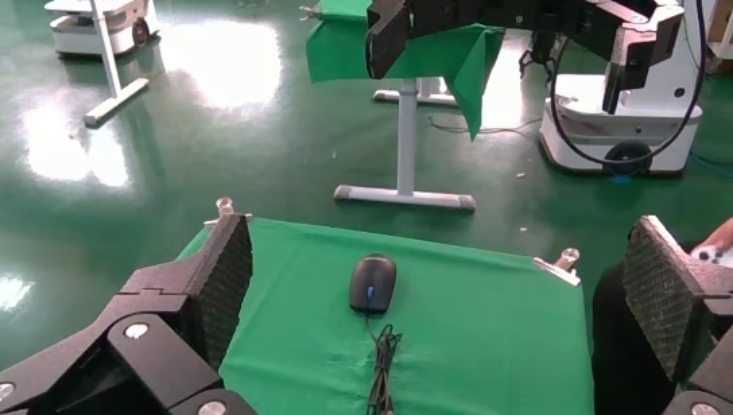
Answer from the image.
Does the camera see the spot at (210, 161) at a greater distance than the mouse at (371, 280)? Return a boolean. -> True
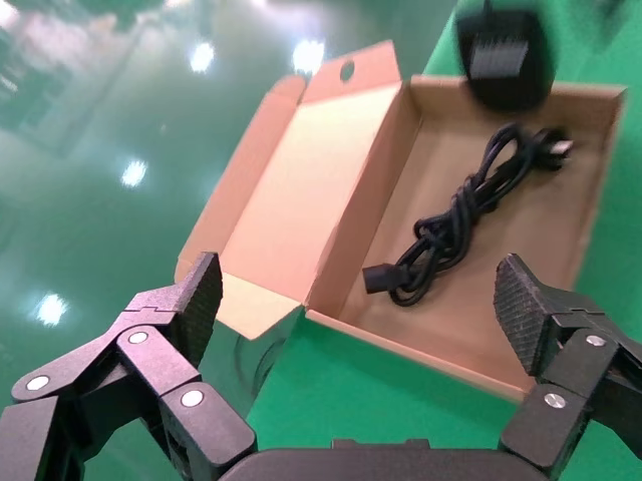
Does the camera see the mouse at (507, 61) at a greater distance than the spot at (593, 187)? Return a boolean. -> False
